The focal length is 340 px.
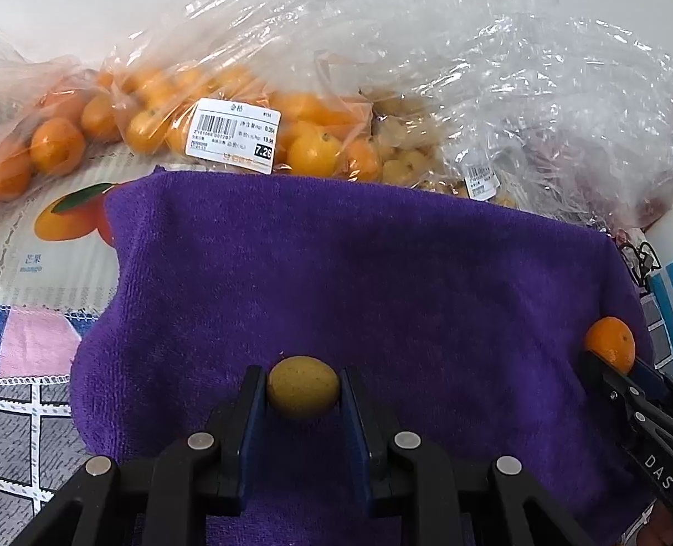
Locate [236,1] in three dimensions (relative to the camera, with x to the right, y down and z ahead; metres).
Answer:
(-0.049, -0.150, 0.137)

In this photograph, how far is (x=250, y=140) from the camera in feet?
0.57

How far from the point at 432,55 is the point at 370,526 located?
0.25m

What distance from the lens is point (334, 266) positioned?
0.537 ft

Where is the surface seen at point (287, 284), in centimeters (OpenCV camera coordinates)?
(-2.2, 0.5, 15.2)

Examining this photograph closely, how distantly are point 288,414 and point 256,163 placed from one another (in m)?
0.13

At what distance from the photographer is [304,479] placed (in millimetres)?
113

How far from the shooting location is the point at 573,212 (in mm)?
221

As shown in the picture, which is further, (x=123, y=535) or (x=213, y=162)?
(x=213, y=162)

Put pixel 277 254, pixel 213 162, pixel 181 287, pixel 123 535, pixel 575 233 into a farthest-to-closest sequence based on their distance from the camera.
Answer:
pixel 575 233
pixel 213 162
pixel 277 254
pixel 181 287
pixel 123 535

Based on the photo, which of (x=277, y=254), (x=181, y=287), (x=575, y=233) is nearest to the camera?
(x=181, y=287)

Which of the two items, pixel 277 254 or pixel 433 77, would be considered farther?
pixel 433 77

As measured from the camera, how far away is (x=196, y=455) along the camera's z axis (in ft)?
0.21

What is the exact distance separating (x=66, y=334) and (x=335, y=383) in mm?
123

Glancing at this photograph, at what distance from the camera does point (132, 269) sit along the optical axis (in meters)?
0.11

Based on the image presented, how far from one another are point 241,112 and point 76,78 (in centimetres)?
13.8

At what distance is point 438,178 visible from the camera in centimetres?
19.5

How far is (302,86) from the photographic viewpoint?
0.596 ft

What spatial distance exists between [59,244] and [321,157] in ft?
0.50

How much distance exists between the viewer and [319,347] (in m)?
0.14

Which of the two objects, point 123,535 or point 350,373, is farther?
point 350,373

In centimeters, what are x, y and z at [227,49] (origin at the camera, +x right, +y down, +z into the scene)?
(-5.8, -12.9, 15.7)

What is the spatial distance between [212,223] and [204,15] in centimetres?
12.5
